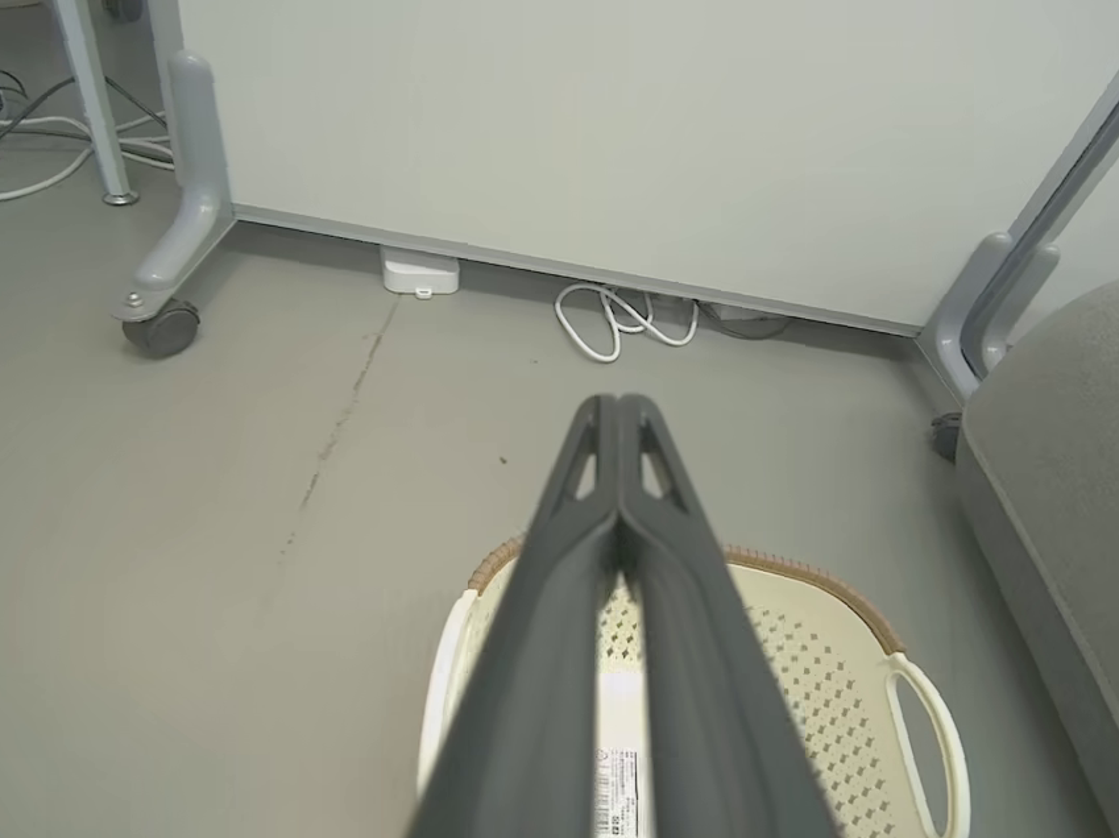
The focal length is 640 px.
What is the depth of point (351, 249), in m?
0.85
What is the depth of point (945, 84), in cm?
68.4
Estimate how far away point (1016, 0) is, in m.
0.63
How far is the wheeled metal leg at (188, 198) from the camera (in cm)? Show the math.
Actual size: about 28.4 cm
Edges: (155, 355), (213, 87)
Size in pixels = sqrt((213 - 155)^2 + (355 - 87)^2) = 274 px
Depth = focal length * actual size / size in pixels = 640 * 28.4 / 274 = 66.3 cm
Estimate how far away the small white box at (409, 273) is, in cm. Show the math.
Actual size: about 9.1 cm
Edges: (383, 269), (457, 281)
Size in pixels = sqrt((457 - 383)^2 + (281 - 269)^2) = 75 px
Depth = focal length * actual size / size in pixels = 640 * 9.1 / 75 = 77.7 cm
